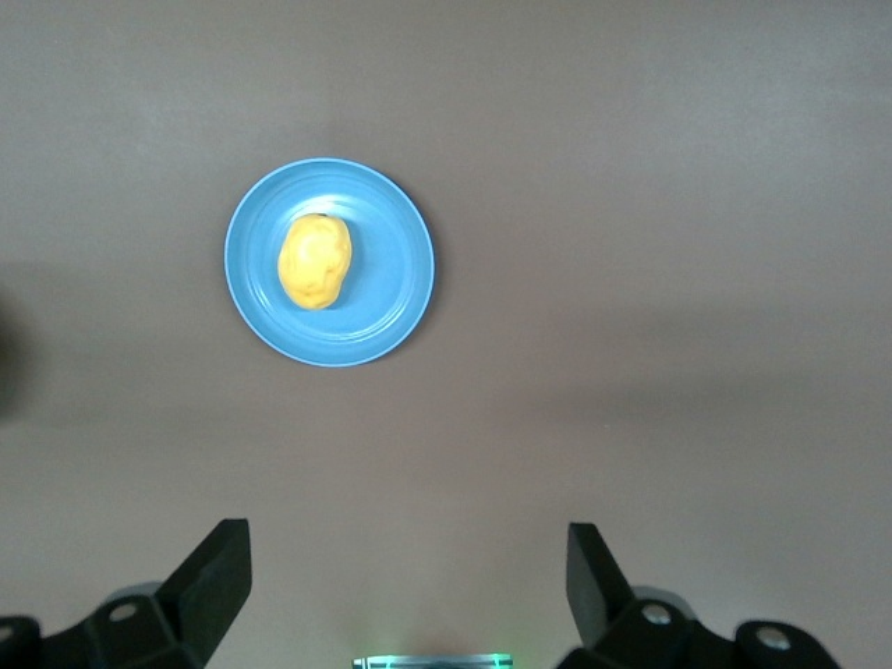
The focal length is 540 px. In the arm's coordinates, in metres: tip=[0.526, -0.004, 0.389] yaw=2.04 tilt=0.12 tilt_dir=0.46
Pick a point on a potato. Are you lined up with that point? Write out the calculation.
Potato: at (317, 259)
Going straight down, the gripper lands at: (434, 305)
Error right in the image ≈ -0.104 m
Error up in the image ≈ 0.053 m
Image right, in the arm's axes = (cos(yaw), sin(yaw)) = (cos(2.04), sin(2.04)) = (-0.452, 0.892)
Image up, in the arm's axes = (-sin(yaw), cos(yaw)) = (-0.892, -0.452)
Move = error right · image right + error up · image up = -0.104 · (-0.452, 0.892) + 0.053 · (-0.892, -0.452) = (0.000, -0.117) m
Target = tip + move = (0.526, -0.004) + (0.000, -0.117) = (0.526, -0.121) m
Length of the move = √(0.000² + (-0.117)²) = 0.117 m
Lined up (within 0.02 m)? 0.117 ≥ 0.02, so no
